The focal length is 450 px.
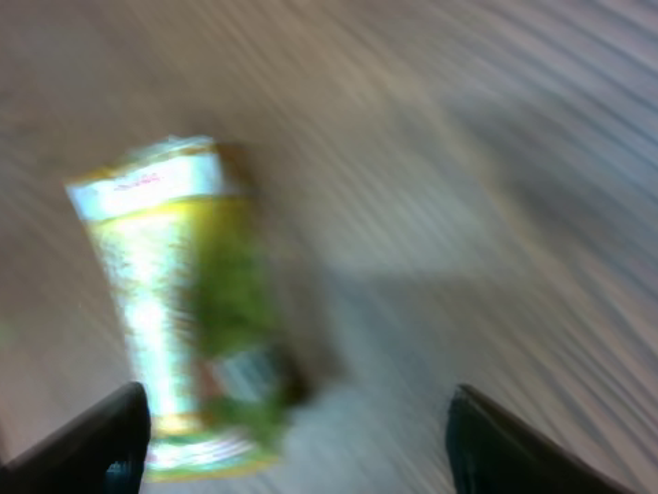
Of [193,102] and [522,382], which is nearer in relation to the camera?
[522,382]

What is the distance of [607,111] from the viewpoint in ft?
0.51

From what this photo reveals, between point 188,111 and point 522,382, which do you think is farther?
point 188,111

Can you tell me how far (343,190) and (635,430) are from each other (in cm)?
13.7

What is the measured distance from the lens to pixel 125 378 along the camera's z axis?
25.1cm

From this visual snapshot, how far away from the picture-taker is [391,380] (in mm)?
192

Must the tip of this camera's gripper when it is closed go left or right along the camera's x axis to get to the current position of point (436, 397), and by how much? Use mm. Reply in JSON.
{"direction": "right", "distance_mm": 51}

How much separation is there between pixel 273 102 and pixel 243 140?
0.02 metres

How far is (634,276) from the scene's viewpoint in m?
0.16

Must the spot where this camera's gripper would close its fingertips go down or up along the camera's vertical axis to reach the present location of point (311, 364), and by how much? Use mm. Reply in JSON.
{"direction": "down", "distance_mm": 20}

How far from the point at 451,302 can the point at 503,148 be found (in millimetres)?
61

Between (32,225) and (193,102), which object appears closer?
(193,102)

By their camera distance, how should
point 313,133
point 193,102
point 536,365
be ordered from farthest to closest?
point 193,102
point 313,133
point 536,365

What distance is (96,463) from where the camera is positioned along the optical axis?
0.213 feet

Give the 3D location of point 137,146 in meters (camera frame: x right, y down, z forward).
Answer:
(-0.102, -0.054, 0.229)

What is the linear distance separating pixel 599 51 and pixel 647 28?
0.01 m

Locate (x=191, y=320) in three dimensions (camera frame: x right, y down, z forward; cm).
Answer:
(-5.6, 3.0, 17.7)

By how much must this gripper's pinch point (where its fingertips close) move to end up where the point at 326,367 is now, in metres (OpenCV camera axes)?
(0.006, 0.020, 0.108)

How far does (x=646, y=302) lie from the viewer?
15.7 cm

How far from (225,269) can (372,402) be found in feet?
0.28

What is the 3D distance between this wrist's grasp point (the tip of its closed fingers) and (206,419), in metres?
0.10

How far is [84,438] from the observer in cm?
6.5

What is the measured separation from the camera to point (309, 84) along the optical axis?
19.1 cm

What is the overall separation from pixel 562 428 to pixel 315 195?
0.430ft

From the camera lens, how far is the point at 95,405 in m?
0.26

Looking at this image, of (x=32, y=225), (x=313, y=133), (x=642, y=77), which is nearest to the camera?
(x=642, y=77)

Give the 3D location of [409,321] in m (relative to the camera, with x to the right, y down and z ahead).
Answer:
(0.033, 0.031, 0.187)
